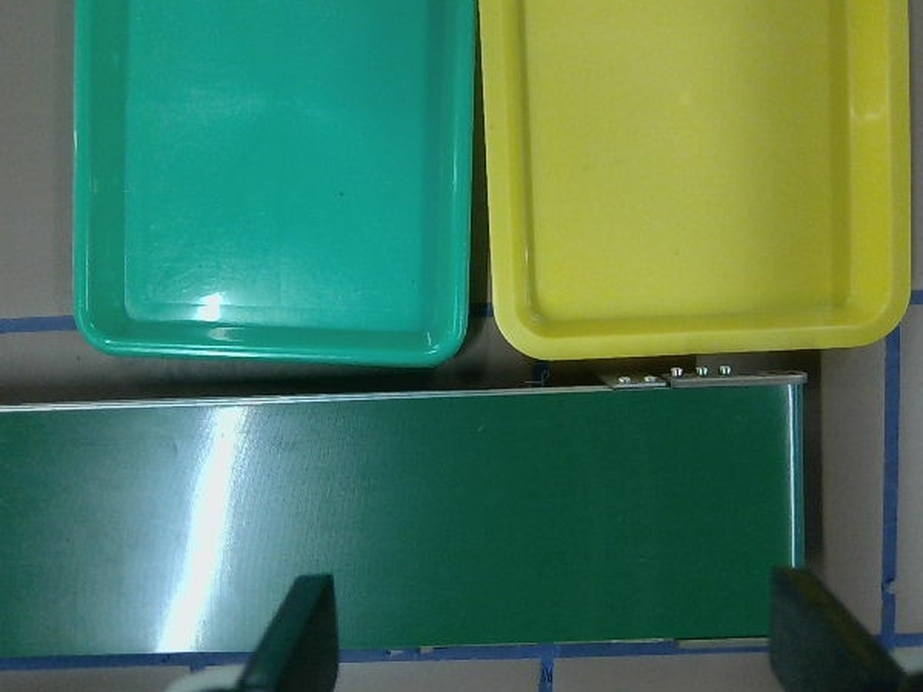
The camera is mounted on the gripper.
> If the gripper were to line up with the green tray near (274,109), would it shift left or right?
Left.
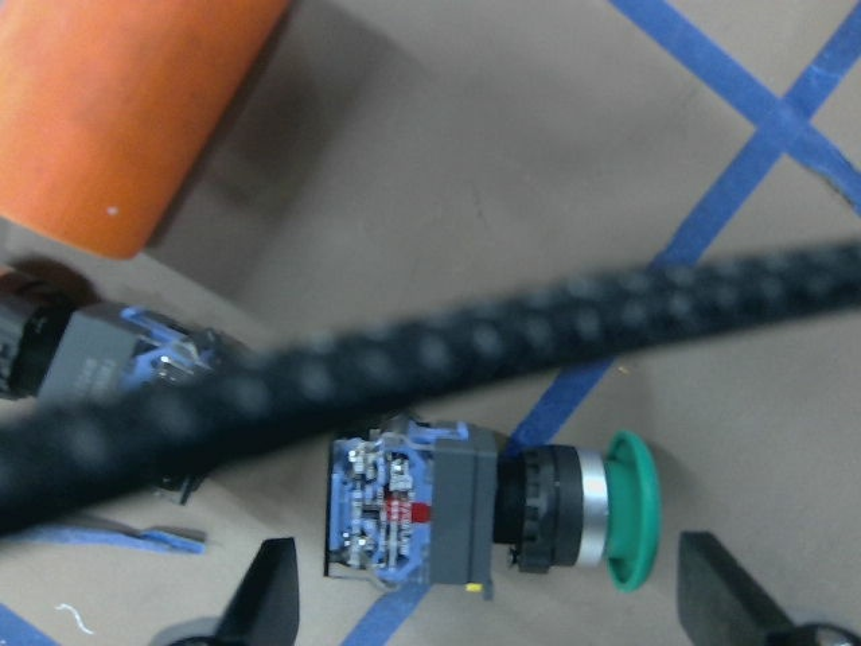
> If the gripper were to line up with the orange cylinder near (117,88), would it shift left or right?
Left.
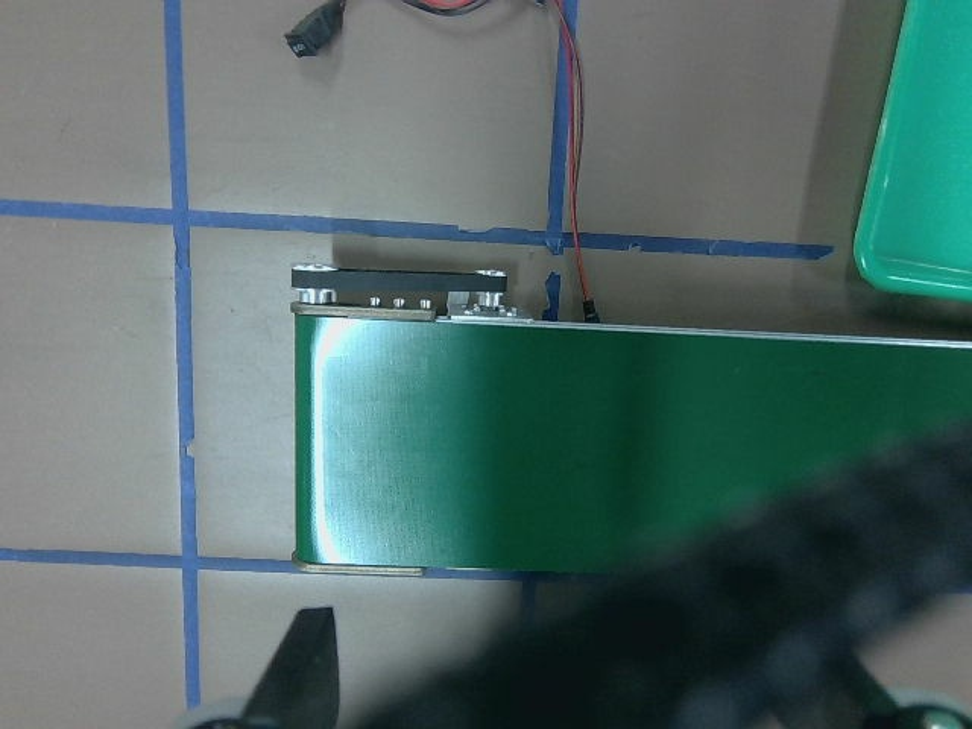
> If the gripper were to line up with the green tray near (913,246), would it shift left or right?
Right.
